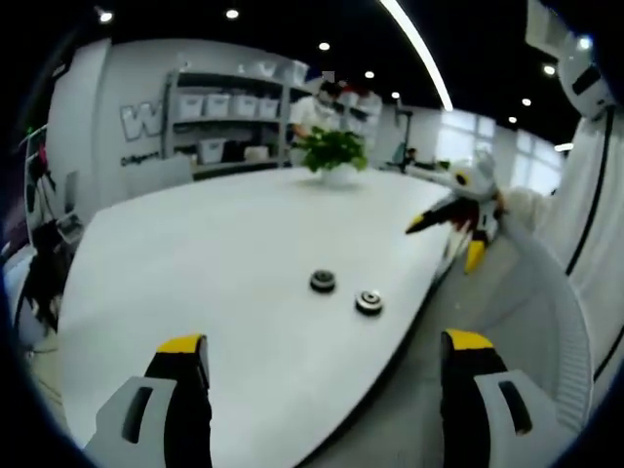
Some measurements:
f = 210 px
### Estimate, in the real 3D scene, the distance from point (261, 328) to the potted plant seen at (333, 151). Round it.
about 84 centimeters

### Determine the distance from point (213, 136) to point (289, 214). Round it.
about 250 centimeters

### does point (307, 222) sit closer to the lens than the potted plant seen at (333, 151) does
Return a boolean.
true

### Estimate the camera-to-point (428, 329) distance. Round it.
about 27 centimeters

